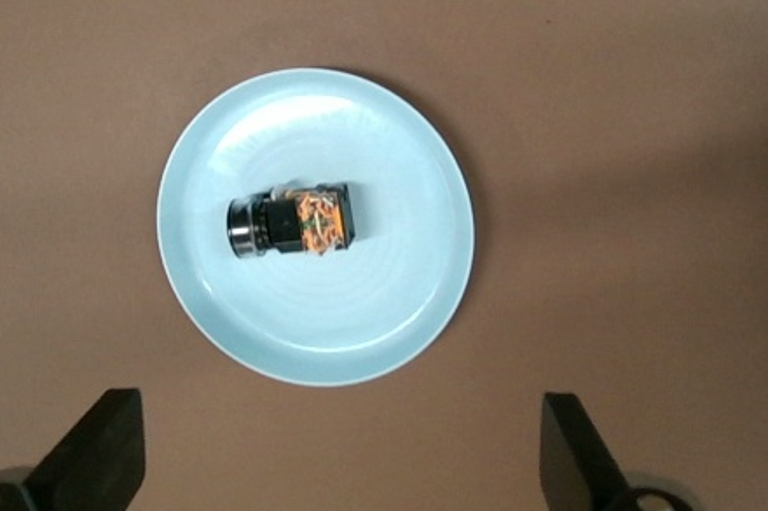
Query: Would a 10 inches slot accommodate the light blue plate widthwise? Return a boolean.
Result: true
